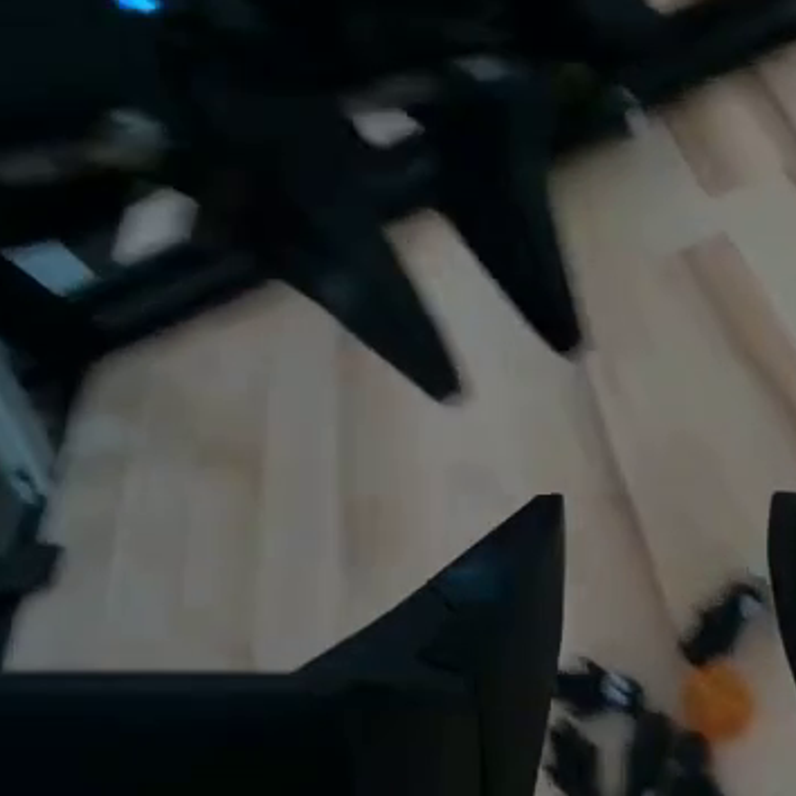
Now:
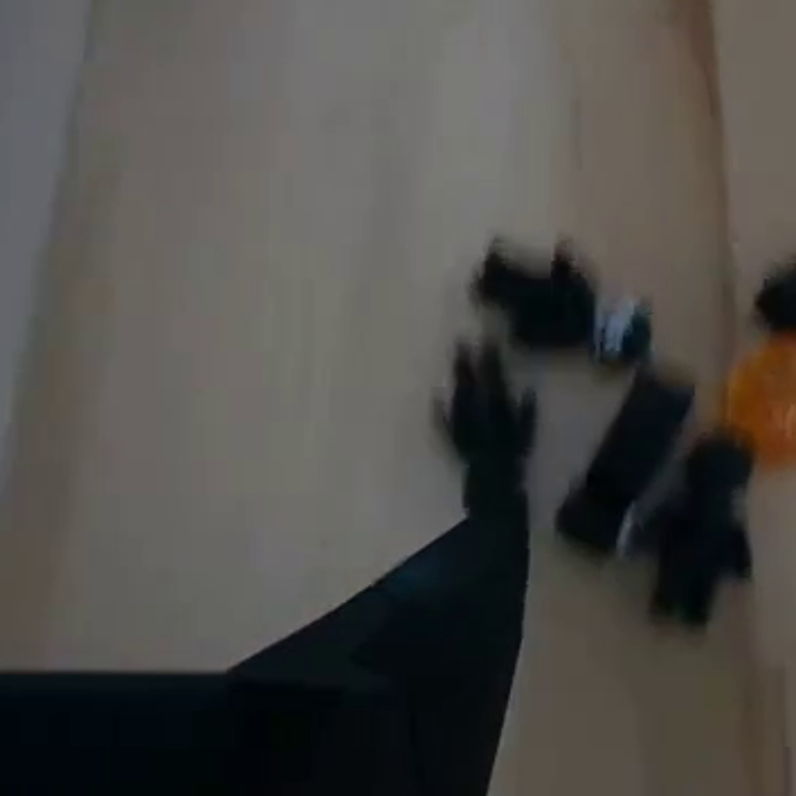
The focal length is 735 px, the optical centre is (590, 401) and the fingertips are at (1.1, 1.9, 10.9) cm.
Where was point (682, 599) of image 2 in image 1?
out of view
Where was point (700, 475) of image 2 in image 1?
[684, 758]
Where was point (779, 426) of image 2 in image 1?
[716, 717]
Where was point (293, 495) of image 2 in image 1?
out of view
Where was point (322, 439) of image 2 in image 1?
out of view
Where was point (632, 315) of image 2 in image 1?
[622, 684]
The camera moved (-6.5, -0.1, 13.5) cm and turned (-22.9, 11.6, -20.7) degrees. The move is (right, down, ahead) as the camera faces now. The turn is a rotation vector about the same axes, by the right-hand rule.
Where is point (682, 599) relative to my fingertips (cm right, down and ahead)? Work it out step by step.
In image 1: out of view, so can't triangulate
Estimated depth ~ 12.6 cm
Right of the camera = (x - centre x) * depth / focal length = (682 - 590) * 12.6 / 735 = 1.6 cm
Down from the camera = (y - centre y) * depth / focal length = (599 - 401) * 12.6 / 735 = 3.4 cm
Offset = (right, down, depth) - fingertips = (1.6, 3.4, 12.6) - (1.1, 1.9, 10.9) = (0.5, 1.5, 1.7) cm
Between the fingers? no
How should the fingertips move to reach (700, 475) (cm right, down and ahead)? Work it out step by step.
In image 1: (684, 758)
Lens distortion: small
Without the rotation = (684, 758) rotated by (22.9, -11.6, 20.7) degrees = (464, 429)
Parallax in x = 464 - 700 = -236 px
Pixels from centre = 464 - 590 = -126 px
Depth = (focal length * move right - pixels from centre * move ahead) / parallax = (735 * (-6.5) - (-126) * 13.5) / (-236) = (-4777.5 - (-1701)) / (-236) = -3076.5 / (-236) = 13.0 cm
Right of the camera = (x - centre x) * depth / focal length = (700 - 590) * 13.0 / 735 = 1.9 cm
Down from the camera = (y - centre y) * depth / focal length = (475 - 401) * 13.0 / 735 = 1.3 cm
Offset = (right, down, depth) - fingertips = (1.9, 1.3, 13.0) - (1.1, 1.9, 10.9) = (0.8, -0.6, 2.1) cm
Between the fingers? no
